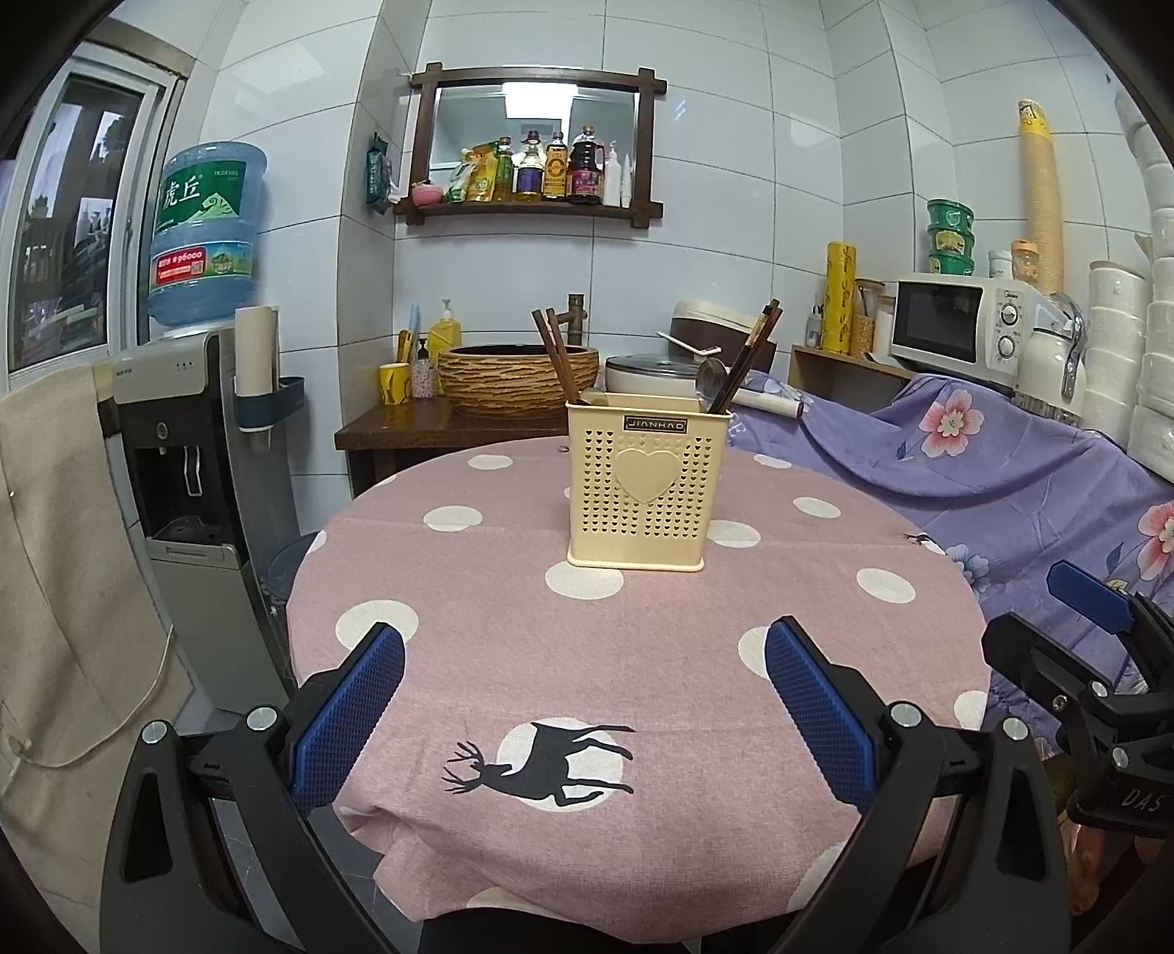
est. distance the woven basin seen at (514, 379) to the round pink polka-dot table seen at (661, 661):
72 centimetres
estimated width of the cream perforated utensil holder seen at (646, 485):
13 centimetres
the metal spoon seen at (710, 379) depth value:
40 centimetres
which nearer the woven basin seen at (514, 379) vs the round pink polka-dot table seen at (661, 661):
The round pink polka-dot table
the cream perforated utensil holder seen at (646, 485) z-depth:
40 centimetres
